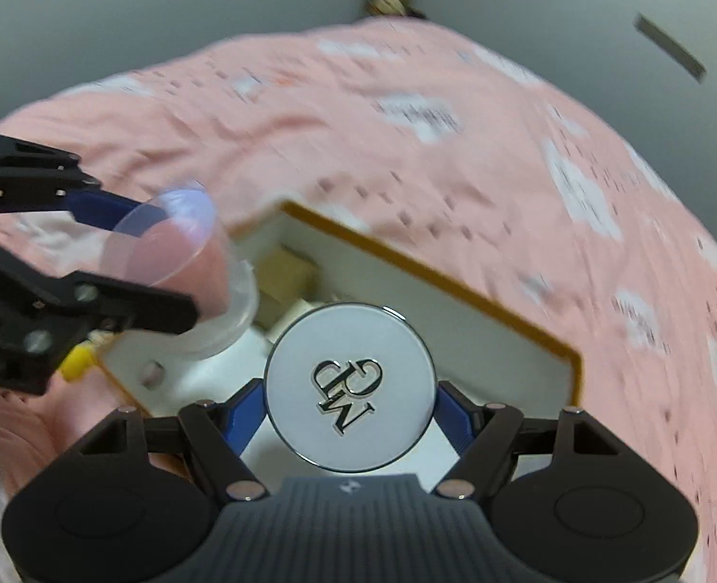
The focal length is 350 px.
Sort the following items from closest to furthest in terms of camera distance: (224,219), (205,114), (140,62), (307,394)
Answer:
(307,394)
(224,219)
(205,114)
(140,62)

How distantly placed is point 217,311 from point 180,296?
2.1 centimetres

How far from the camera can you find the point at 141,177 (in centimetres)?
37.0

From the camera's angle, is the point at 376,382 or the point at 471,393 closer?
the point at 376,382

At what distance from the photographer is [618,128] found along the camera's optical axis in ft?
4.464

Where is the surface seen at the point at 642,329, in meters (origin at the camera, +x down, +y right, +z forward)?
(0.058, 0.460, 0.444)

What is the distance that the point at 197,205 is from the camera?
5.78 inches

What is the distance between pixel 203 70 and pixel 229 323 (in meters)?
0.677

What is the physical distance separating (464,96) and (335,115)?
247mm

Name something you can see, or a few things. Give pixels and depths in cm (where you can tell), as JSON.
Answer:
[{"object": "box", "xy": [458, 288], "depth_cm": 28.6}, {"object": "clear jar", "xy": [181, 267]}]

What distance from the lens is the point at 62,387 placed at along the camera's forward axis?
0.254m

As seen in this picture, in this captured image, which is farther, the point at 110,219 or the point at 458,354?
the point at 458,354

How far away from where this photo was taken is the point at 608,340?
0.418 metres

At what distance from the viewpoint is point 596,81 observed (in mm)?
1299

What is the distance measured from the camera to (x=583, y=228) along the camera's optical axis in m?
0.523

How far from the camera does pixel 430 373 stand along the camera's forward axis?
0.436 ft

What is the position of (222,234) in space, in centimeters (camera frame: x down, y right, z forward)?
(-2.5, -5.8, 14.4)

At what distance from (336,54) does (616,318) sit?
748 mm
